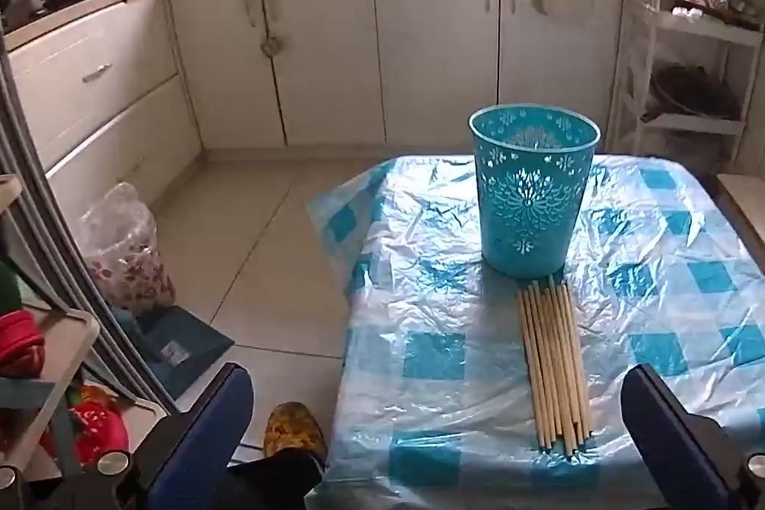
The teal cut-out basket is roughly 0.116 m across.
The image puts the blue-and-white checked plastic cloth at a depth of 0.370 m.
From where the picture was taken, the teal cut-out basket is about 0.420 m away.
The longest side of the teal cut-out basket is approximately 0.203 m.
